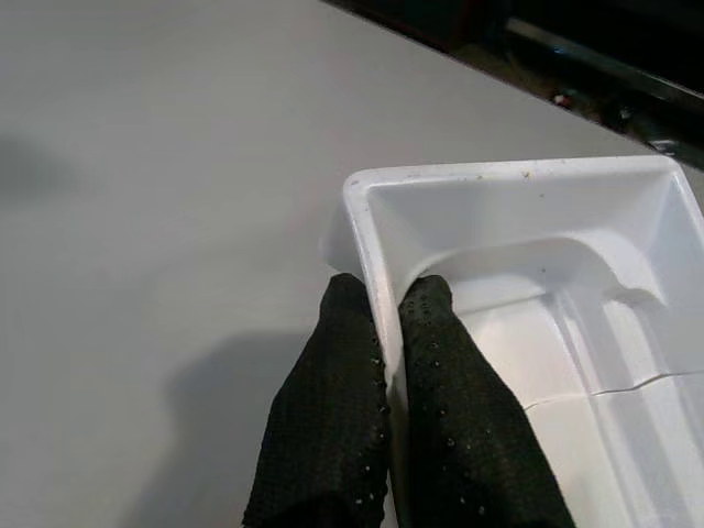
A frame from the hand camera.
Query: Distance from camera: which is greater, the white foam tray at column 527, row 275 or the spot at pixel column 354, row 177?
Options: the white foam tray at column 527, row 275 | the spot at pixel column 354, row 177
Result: the white foam tray at column 527, row 275
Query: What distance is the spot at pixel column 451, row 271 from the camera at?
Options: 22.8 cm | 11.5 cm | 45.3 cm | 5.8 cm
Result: 11.5 cm
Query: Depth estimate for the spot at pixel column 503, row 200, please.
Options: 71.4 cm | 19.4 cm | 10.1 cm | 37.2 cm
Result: 10.1 cm
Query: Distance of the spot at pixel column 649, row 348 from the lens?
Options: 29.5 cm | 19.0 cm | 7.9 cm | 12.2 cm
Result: 12.2 cm
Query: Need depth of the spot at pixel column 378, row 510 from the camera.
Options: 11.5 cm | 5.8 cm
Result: 5.8 cm
